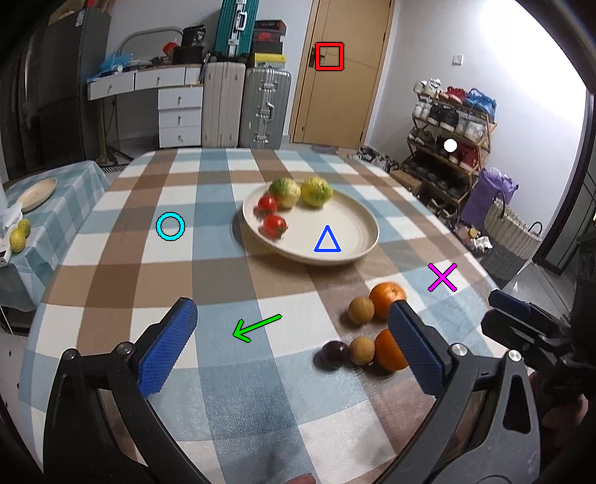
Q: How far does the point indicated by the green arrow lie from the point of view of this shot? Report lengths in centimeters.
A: 19 centimetres
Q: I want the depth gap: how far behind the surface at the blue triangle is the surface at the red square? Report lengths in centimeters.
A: 147 centimetres
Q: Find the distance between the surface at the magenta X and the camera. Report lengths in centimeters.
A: 30 centimetres
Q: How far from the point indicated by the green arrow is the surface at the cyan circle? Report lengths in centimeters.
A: 19 centimetres
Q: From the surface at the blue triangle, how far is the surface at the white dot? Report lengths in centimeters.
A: 165 centimetres
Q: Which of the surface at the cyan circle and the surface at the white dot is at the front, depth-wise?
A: the surface at the cyan circle
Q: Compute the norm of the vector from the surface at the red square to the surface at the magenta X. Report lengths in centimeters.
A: 240 centimetres
